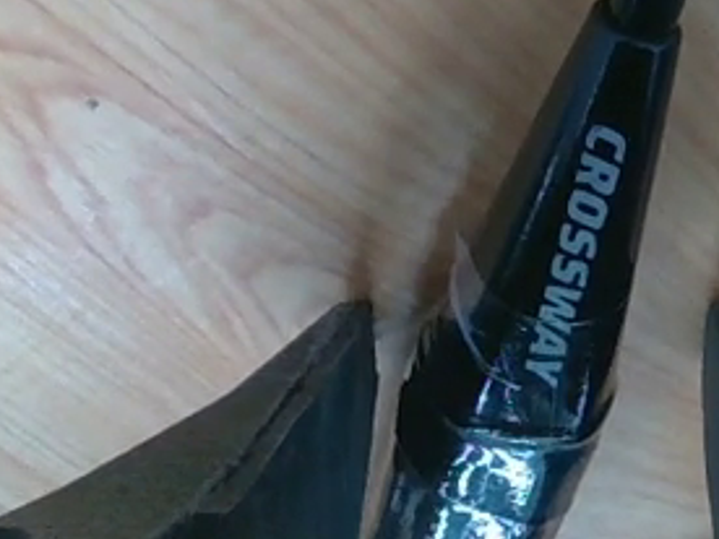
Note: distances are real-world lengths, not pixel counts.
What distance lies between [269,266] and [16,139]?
34mm

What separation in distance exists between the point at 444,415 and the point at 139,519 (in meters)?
0.056

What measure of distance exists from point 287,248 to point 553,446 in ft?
0.138

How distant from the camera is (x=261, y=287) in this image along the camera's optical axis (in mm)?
152

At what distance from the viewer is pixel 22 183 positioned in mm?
145

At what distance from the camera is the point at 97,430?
0.178m

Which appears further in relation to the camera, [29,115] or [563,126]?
[29,115]

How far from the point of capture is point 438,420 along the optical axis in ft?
0.436

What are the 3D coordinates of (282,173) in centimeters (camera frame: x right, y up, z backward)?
(-0.9, 1.2, -13.7)

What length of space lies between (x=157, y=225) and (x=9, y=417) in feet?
0.163

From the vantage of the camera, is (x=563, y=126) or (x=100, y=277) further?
(x=100, y=277)

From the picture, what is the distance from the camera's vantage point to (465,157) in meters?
0.131

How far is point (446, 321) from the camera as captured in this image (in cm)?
12.9

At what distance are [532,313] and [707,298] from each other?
3.5 centimetres

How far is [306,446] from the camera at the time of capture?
0.104 meters

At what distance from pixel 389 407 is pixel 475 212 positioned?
0.036 meters

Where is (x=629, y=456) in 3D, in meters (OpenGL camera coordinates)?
(0.040, -0.028, -0.166)

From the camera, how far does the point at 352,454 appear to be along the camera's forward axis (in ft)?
0.420

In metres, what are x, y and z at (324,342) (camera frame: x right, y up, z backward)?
(-0.003, -0.008, -0.127)

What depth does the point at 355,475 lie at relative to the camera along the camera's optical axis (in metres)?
0.130
